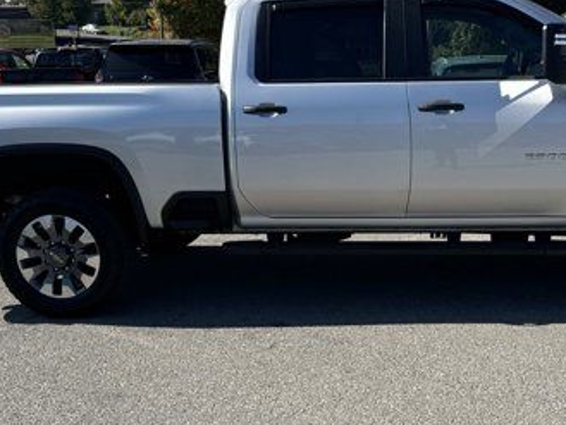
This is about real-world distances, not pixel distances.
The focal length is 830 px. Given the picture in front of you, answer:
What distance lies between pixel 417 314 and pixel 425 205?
0.73 m

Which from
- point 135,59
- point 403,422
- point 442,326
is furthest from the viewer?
point 135,59

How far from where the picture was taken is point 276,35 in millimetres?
5291

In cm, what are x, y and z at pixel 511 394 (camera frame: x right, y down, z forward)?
(113, 91, 404)

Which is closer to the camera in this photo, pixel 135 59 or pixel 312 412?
pixel 312 412

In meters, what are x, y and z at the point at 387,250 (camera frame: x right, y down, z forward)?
(0.67, 0.24, 5.23)

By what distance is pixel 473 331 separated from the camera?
16.2 feet

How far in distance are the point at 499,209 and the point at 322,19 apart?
5.38 feet

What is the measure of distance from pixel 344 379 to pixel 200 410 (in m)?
0.78

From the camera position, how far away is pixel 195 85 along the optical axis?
5281 mm

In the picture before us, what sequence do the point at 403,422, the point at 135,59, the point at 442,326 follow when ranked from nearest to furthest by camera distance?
the point at 403,422
the point at 442,326
the point at 135,59

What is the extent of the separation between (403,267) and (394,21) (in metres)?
2.12

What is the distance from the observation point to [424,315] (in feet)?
17.4

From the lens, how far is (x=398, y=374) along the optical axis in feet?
14.4

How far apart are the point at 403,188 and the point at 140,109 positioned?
1.70 m

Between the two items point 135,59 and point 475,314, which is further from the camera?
point 135,59

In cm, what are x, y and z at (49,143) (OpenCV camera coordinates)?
(-146, -43, 537)

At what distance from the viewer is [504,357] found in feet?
14.8

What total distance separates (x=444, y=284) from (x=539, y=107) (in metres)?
1.63

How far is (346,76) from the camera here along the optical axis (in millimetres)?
5169

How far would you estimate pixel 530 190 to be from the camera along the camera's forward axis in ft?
16.4

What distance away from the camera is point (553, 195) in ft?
16.4
